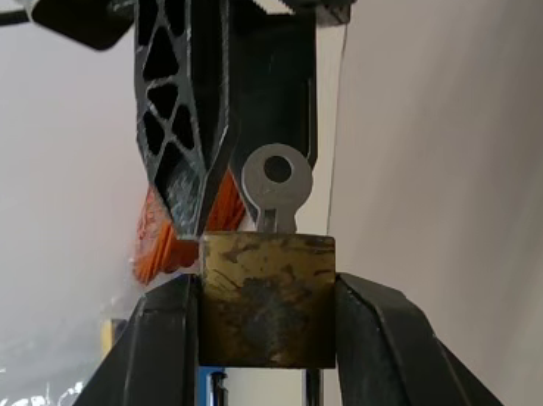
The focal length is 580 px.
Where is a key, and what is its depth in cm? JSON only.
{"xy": [274, 190], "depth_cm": 10.7}
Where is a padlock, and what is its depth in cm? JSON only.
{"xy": [265, 299], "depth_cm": 9.8}
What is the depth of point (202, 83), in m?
0.122
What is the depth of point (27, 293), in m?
0.666
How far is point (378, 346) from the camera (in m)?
0.074
